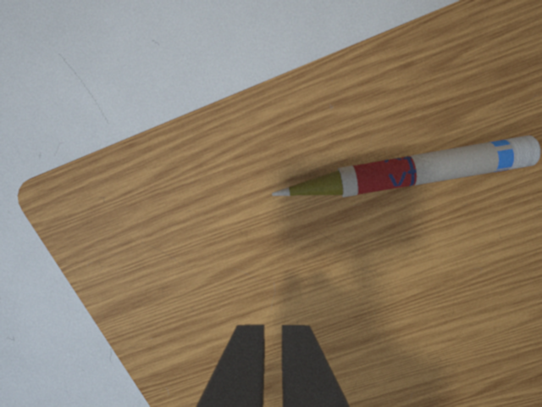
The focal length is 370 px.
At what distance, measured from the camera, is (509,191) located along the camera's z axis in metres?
0.199

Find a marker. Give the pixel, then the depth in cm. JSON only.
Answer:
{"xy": [422, 169], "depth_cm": 18.0}

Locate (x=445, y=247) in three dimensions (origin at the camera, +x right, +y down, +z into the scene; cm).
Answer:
(9.9, 2.5, 21.0)

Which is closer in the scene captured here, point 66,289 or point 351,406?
point 66,289

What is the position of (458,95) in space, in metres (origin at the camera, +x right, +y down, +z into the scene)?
(0.092, -0.053, 0.183)

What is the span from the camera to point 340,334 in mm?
230

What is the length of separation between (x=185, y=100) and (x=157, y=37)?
0.100 ft

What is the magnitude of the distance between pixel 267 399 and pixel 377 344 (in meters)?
0.082

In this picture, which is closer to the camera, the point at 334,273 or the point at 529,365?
the point at 334,273

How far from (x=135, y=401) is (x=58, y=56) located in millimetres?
214

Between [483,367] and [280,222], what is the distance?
16.5 centimetres

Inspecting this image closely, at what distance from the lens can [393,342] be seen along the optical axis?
0.232 metres

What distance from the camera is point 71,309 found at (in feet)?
0.736

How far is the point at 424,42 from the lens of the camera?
17.5 cm

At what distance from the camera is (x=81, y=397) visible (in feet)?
0.810

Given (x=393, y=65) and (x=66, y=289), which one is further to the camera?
(x=66, y=289)

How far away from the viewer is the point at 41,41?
0.175 meters

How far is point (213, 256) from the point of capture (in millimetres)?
212
